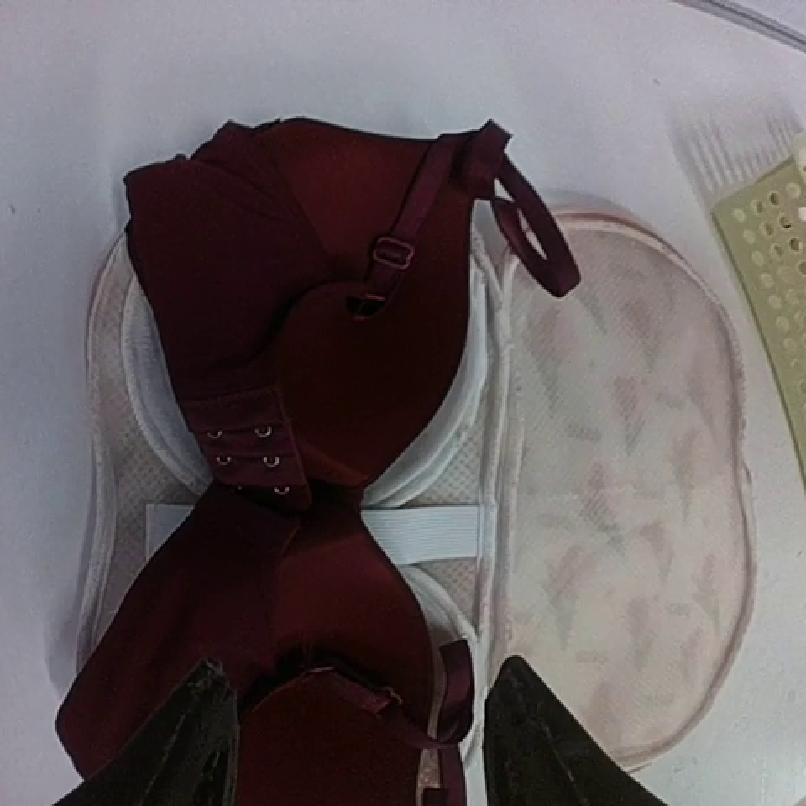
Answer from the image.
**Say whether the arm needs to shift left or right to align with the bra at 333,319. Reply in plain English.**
Left, I think.

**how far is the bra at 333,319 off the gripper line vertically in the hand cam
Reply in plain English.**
The bra at 333,319 is 2.0 centimeters up.

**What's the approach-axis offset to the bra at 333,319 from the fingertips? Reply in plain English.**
Approx. 14.6 centimeters.

